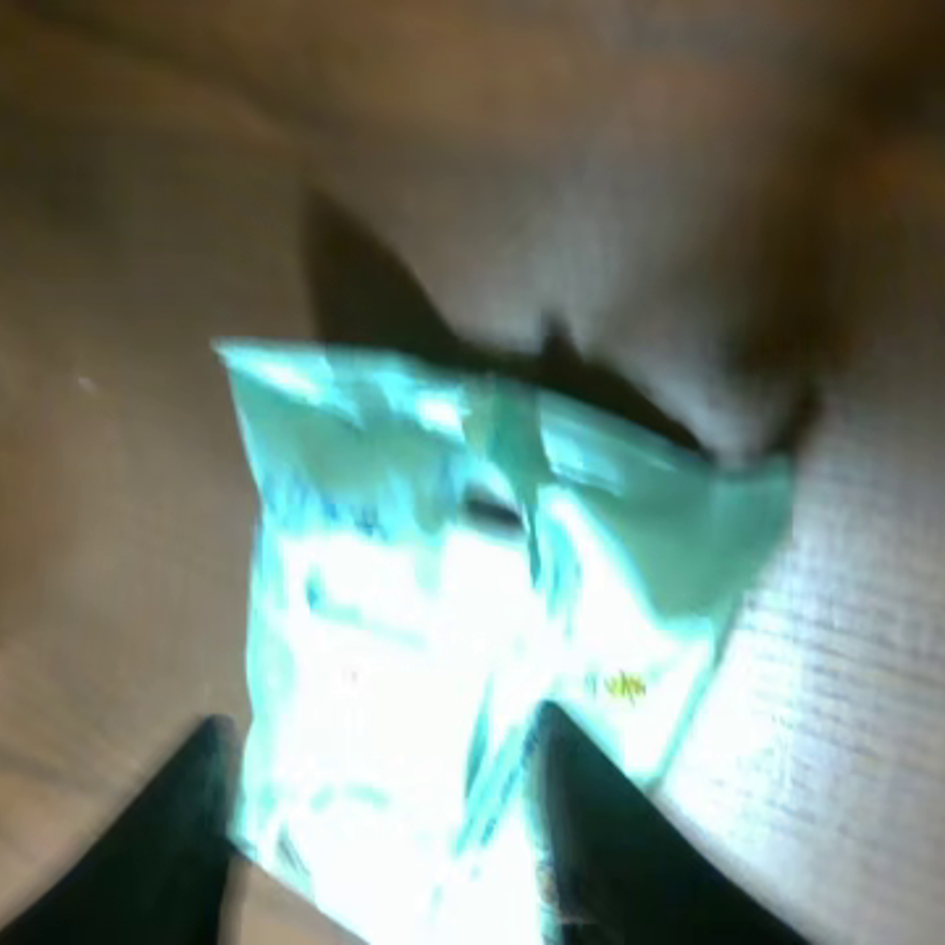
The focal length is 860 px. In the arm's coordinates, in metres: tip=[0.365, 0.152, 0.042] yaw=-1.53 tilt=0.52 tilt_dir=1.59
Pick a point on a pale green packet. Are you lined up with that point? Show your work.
Pale green packet: pixel (510, 552)
Where the gripper would land: (476, 640)
Offset right in the picture: about 0.003 m
Offset up in the picture: about 0.014 m
Picture right, in the arm's axes = (cos(yaw), sin(yaw)) = (cos(-1.53), sin(-1.53)) = (0.041, -0.999)
Picture up, in the arm's axes = (-sin(yaw), cos(yaw)) = (0.999, 0.041)
Move = offset right * picture right + offset up * picture up = 0.003 * (0.041, -0.999) + 0.014 * (0.999, 0.041) = (0.014, -0.002) m
New position = tip + move = (0.365, 0.152) + (0.014, -0.002) = (0.379, 0.150) m
Length of the move = sqrt(0.014^2 + (-0.002)^2) = 0.014 m
Lined up (within 0.02 m)? 0.014 < 0.02, so yes
